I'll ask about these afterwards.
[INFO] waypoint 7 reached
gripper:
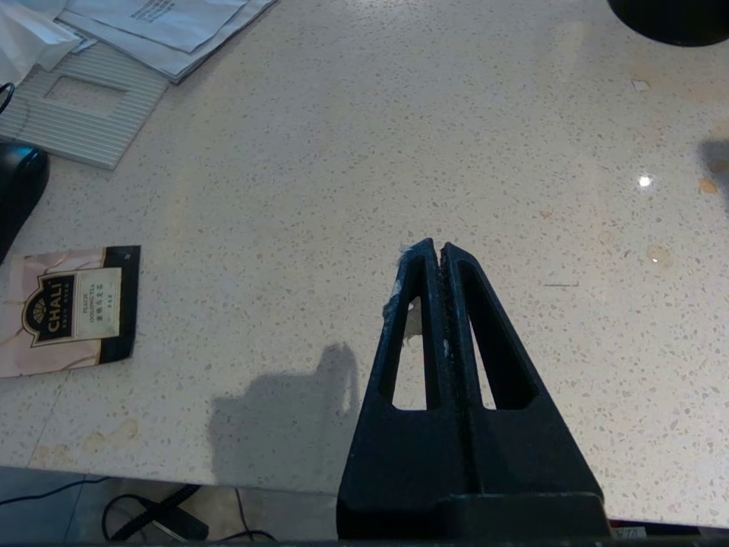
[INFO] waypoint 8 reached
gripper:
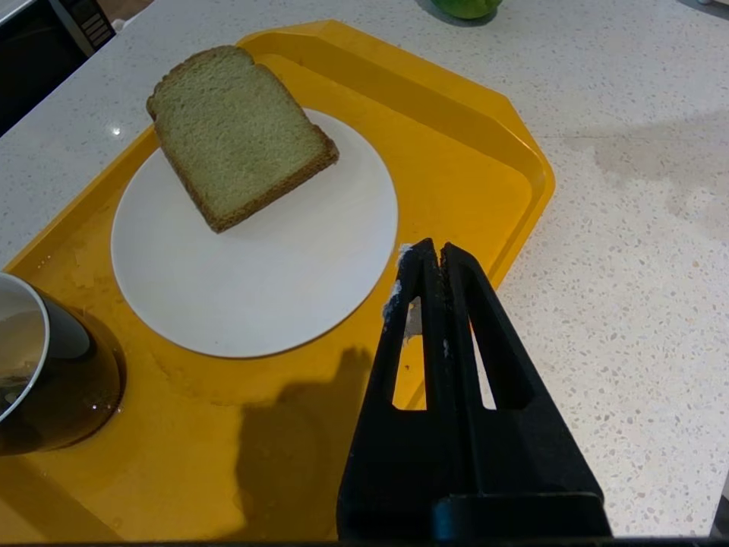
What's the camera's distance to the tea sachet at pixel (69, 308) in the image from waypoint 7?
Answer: Estimated at 35.6 centimetres.
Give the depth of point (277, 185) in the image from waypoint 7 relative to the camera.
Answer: Roughly 39.0 centimetres.
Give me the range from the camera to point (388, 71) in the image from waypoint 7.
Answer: 43.5 centimetres from the camera.
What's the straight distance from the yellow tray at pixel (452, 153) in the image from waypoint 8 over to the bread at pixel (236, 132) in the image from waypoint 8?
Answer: Straight line: 16.4 centimetres.
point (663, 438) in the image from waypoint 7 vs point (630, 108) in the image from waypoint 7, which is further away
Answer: Point (630, 108) in the image from waypoint 7 is further.
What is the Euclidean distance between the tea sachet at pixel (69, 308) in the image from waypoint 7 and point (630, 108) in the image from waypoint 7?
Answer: Approximately 46.1 centimetres.
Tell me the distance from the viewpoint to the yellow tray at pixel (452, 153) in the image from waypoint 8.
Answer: Roughly 39.1 centimetres.
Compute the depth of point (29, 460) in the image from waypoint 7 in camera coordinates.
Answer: Somewhere near 31.9 centimetres.
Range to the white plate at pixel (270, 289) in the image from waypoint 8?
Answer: 34.5 centimetres or so.
